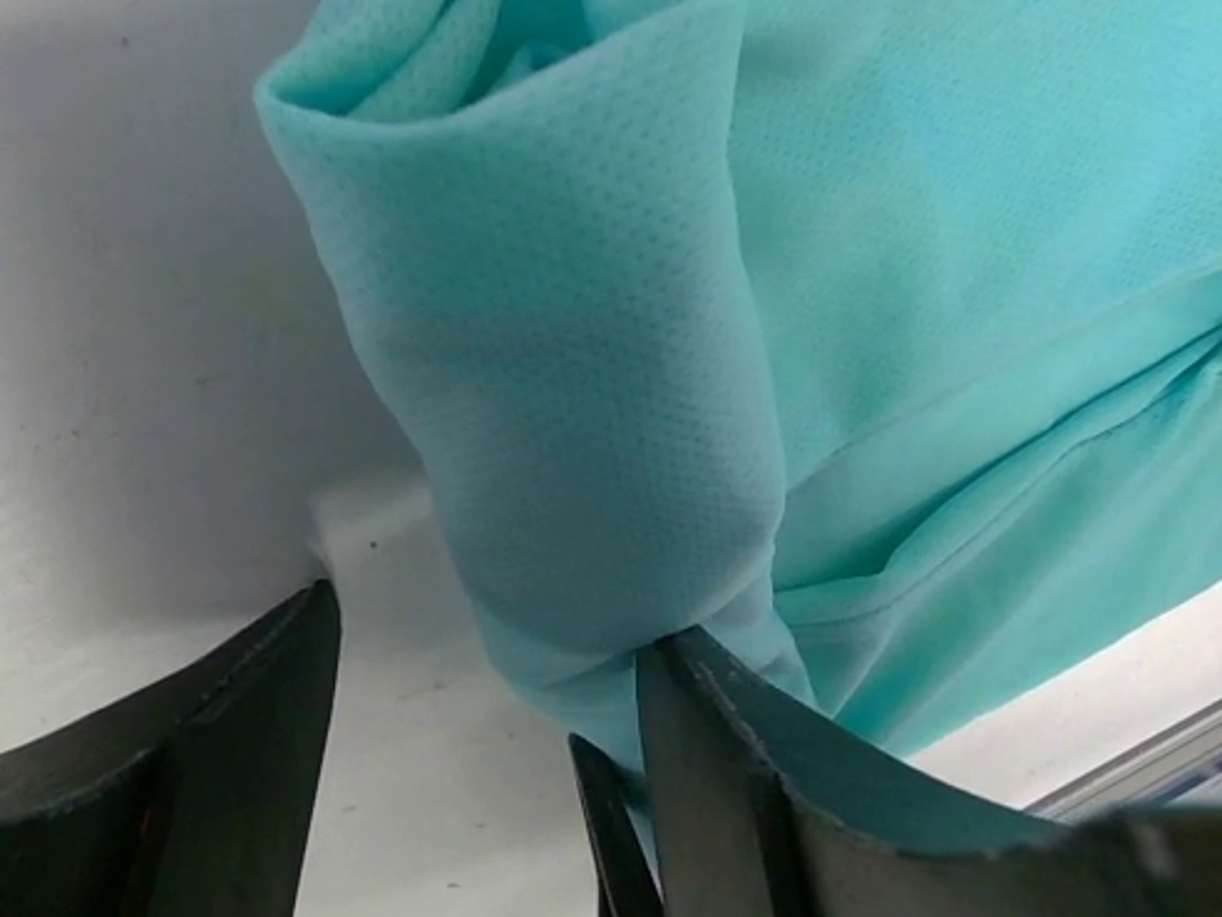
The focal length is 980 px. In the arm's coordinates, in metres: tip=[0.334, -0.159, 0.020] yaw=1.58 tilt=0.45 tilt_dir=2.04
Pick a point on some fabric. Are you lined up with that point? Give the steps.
Fabric: at (820, 269)
Spot straight below the gripper: (484, 613)
Error right in the picture ≈ 0.050 m
Error up in the picture ≈ 0.048 m
Picture right, in the arm's axes = (cos(yaw), sin(yaw)) = (cos(1.58), sin(1.58)) = (-0.009, 1.000)
Picture up, in the arm's axes = (-sin(yaw), cos(yaw)) = (-1.000, -0.009)
Move = error right · picture right + error up · picture up = 0.050 · (-0.009, 1.000) + 0.048 · (-1.000, -0.009) = (-0.048, 0.050) m
Target = tip + move = (0.334, -0.159) + (-0.048, 0.050) = (0.286, -0.109) m
Length of the move = √((-0.048)² + 0.050²) = 0.069 m
Lined up (within 0.02 m)? 0.069 ≥ 0.02, so no
